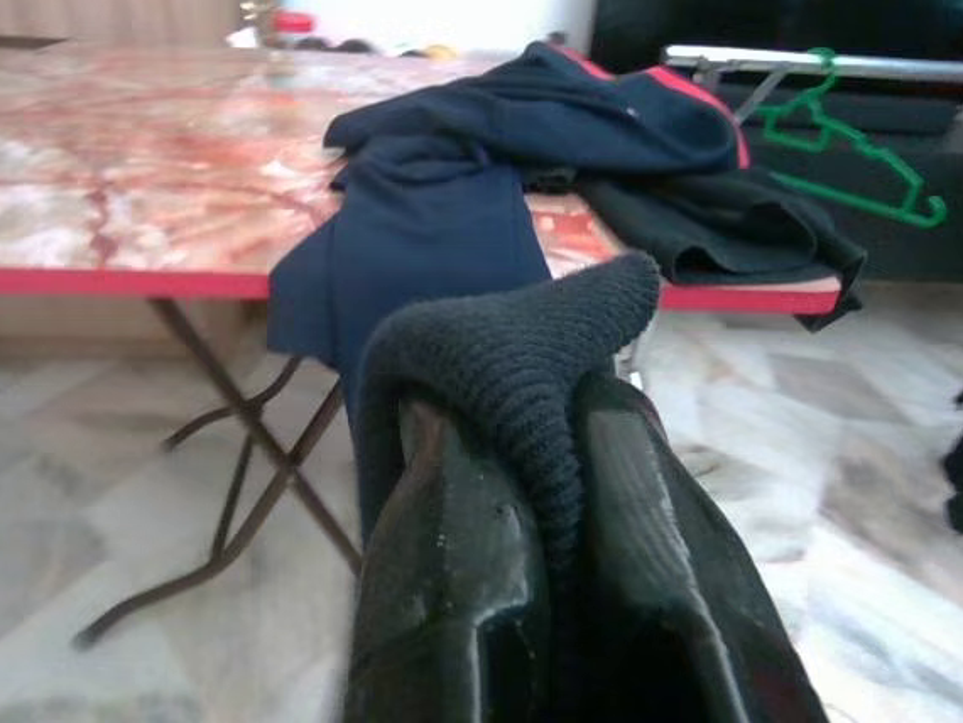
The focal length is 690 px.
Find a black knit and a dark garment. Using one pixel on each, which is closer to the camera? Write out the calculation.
Black knit: at (502, 358), depth: about 7.2 cm
Dark garment: at (732, 225), depth: about 47.4 cm
Depths: 7.2 < 47.4
Answer: black knit
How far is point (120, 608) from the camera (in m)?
0.970
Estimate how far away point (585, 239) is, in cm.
47.2
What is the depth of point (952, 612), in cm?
111.6
